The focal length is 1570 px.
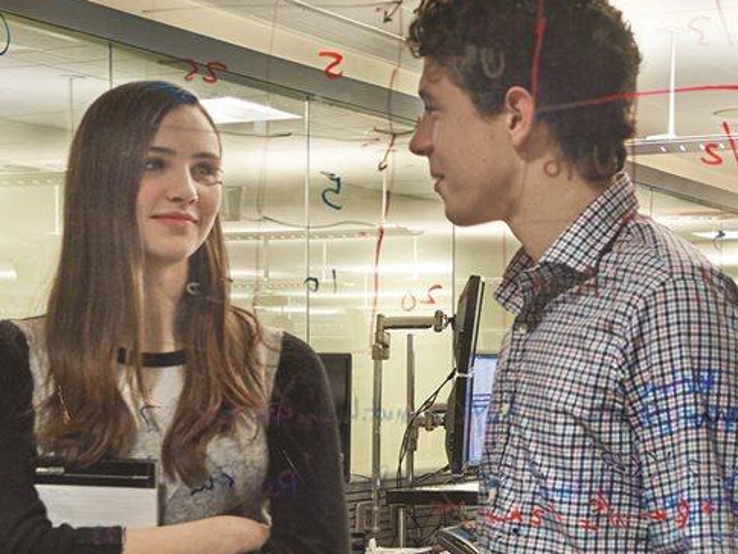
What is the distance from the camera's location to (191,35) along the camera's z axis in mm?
1675

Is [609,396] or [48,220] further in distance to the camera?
[48,220]

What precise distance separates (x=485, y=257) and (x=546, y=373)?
0.20m

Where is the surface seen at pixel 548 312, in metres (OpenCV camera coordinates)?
(0.15, 0.03, 1.35)

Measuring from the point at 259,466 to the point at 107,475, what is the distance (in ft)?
0.53

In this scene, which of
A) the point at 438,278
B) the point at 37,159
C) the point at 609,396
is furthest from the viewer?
the point at 37,159

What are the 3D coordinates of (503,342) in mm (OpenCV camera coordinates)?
(120, 58, 1405)

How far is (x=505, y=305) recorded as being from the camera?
140cm

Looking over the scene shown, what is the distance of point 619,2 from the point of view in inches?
57.1

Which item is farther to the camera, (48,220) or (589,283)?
(48,220)

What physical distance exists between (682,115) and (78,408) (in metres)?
0.70

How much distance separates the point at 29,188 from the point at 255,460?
1.59ft

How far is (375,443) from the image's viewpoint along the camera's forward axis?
1.64 m

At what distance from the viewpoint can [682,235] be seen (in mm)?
1412

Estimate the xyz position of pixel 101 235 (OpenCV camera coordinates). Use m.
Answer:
(-0.29, -0.04, 1.69)

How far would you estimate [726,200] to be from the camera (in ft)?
4.81

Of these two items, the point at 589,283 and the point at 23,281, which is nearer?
the point at 589,283

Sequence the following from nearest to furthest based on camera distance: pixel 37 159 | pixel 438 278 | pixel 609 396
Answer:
pixel 609 396 < pixel 438 278 < pixel 37 159

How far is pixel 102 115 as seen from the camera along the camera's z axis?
171 cm

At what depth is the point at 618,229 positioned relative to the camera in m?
1.36

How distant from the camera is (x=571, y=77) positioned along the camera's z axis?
142 centimetres

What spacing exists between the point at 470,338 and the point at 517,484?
0.75 ft

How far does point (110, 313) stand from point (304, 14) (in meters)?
0.38
